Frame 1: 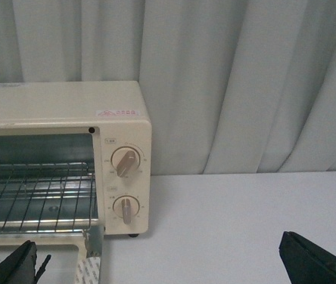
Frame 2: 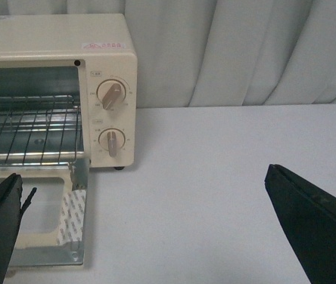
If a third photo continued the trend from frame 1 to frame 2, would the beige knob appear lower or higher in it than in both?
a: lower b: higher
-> b
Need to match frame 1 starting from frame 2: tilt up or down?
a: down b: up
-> b
